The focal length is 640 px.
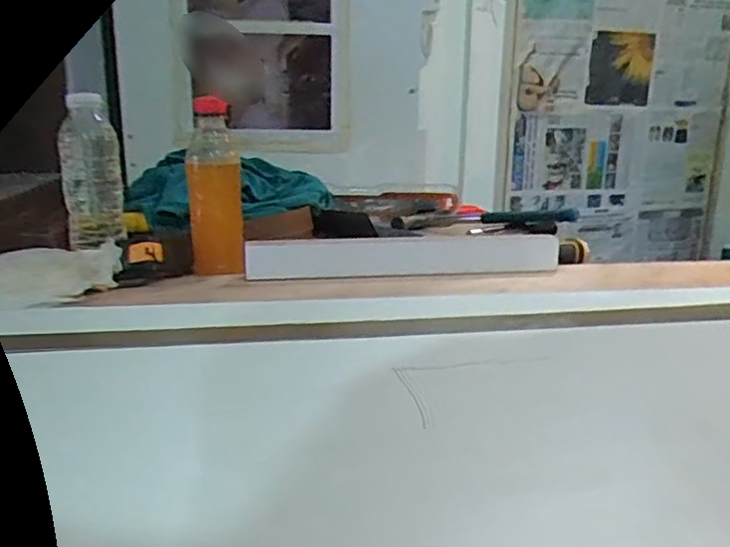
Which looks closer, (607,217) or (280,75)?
(280,75)

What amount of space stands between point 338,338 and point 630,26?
2345mm

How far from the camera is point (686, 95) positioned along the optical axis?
2427 mm

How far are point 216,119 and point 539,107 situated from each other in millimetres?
1606

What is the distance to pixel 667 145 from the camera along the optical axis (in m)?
2.48

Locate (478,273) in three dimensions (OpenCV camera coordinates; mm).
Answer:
(113, 0, 630)

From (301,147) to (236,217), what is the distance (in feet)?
1.88

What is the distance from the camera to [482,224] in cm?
82.5

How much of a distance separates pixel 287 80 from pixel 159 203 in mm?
520

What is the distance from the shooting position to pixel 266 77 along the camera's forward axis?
115.0 cm

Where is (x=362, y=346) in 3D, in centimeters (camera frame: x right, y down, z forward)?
(-0.2, 4.7, 40.7)

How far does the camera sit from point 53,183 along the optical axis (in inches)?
24.10

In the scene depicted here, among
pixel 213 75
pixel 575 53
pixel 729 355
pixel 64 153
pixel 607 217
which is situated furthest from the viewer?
pixel 607 217

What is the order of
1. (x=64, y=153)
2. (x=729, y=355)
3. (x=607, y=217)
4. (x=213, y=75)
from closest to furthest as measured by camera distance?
(x=729, y=355) → (x=64, y=153) → (x=213, y=75) → (x=607, y=217)

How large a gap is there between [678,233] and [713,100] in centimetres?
52.0

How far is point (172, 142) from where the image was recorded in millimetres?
1172

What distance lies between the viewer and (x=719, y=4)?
2.33 meters

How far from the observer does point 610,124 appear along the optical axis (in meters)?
2.44

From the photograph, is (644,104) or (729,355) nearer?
(729,355)

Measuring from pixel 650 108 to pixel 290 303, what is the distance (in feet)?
7.45

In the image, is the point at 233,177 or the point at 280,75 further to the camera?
the point at 280,75

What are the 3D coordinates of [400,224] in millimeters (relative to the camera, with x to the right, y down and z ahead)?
(51, -70, 910)

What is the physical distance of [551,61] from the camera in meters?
2.33
